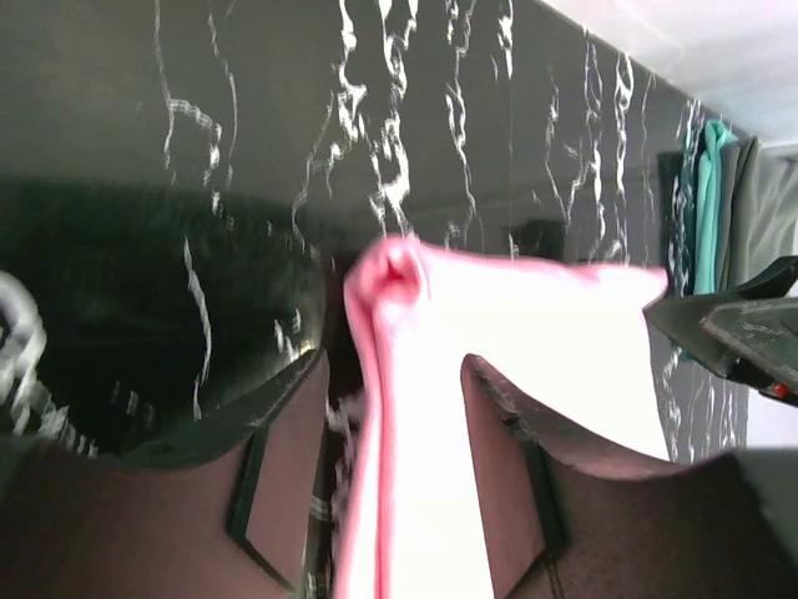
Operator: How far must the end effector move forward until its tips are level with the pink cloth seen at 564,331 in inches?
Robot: about 2.7 in
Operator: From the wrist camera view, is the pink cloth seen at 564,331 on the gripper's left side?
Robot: no
